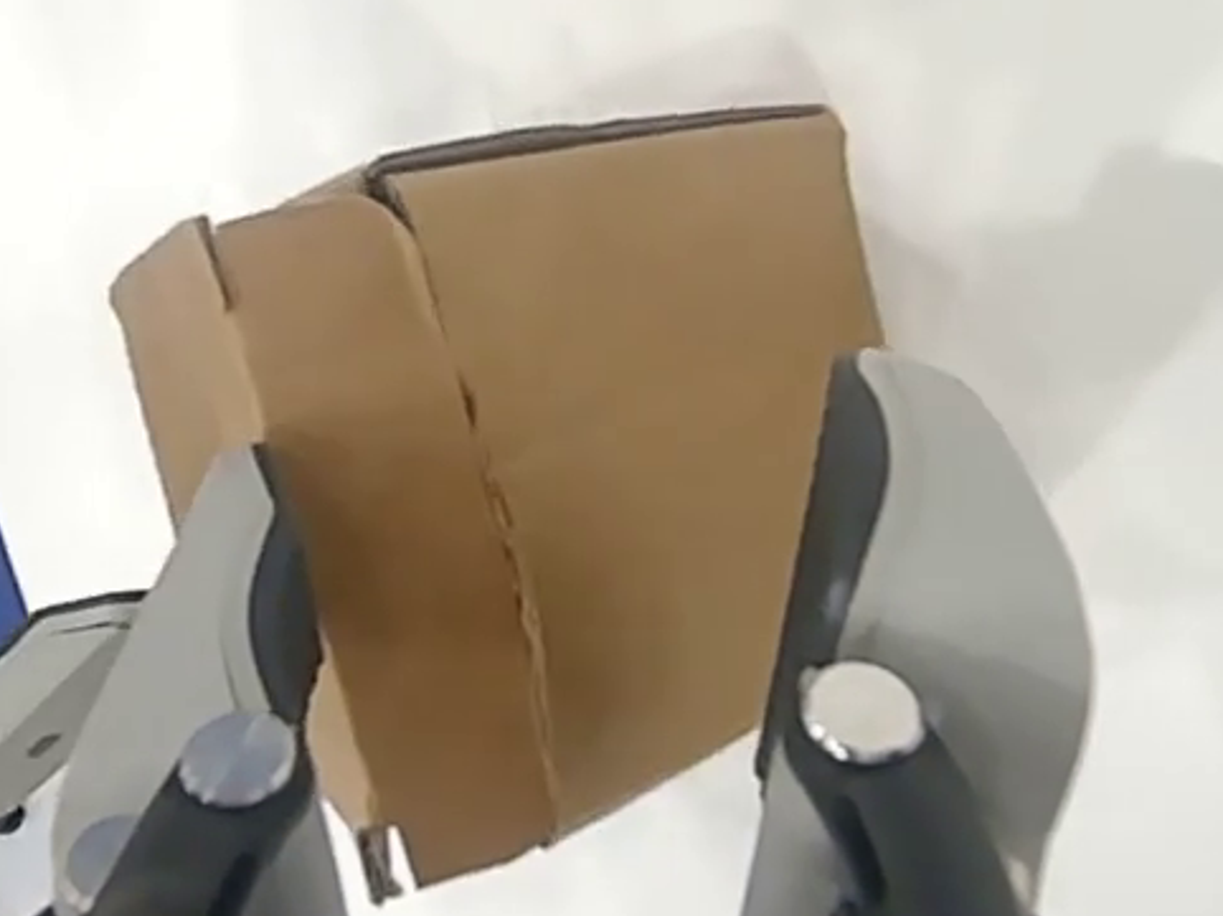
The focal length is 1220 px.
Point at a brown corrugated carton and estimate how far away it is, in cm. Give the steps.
Pixel: (526, 381)
Opposite edges: (456, 146), (641, 793)
Span in pixels = √((641 − 456)² + (793 − 146)²) = 673 px
True span ≈ 7.9 cm
Depth = focal length × true span / span in pixels = 1220 × 7.9 / 673 = 14.3 cm
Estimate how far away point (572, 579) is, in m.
0.141
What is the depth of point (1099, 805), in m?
0.183
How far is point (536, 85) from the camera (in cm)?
22.1
